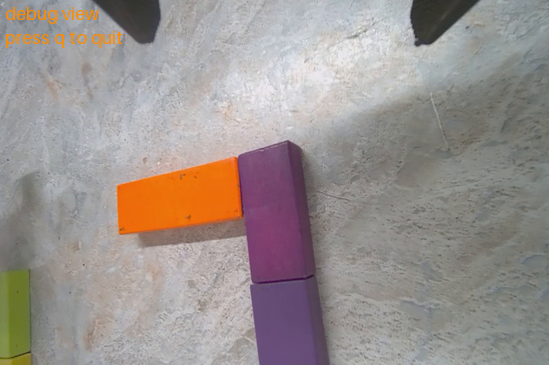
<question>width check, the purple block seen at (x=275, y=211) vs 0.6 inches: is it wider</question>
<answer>yes</answer>
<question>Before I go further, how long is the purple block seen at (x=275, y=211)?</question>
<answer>about 2.2 inches</answer>
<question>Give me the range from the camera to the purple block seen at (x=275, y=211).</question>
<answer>about 5.5 inches</answer>
